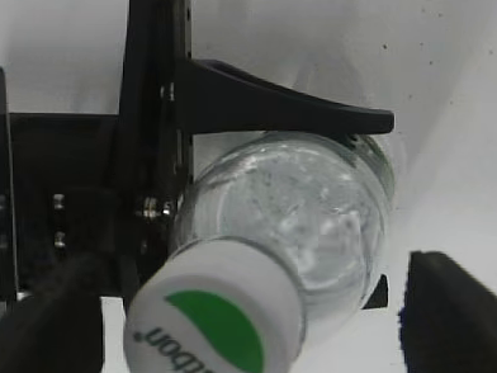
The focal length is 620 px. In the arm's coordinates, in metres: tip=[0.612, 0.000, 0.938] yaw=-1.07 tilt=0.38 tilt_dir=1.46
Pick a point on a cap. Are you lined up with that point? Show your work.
Cap: at (213, 333)
Going straight down, the gripper lands at: (254, 301)
Offset right in the picture ≈ -0.002 m
Offset up in the picture ≈ 0.001 m
Picture right, in the arm's axes = (cos(yaw), sin(yaw)) = (cos(-1.07), sin(-1.07)) = (0.480, -0.877)
Picture up, in the arm's axes = (-sin(yaw), cos(yaw)) = (0.877, 0.480)
Move = offset right * picture right + offset up * picture up = -0.002 * (0.480, -0.877) + 0.001 * (0.877, 0.480) = (0.000, 0.002) m
New position = tip + move = (0.612, 0.000) + (0.000, 0.002) = (0.612, 0.002) m
Distance to move = sqrt(0.000^2 + 0.002^2) = 0.002 m
Lined up (within 0.02 m)? 0.002 < 0.02, so yes
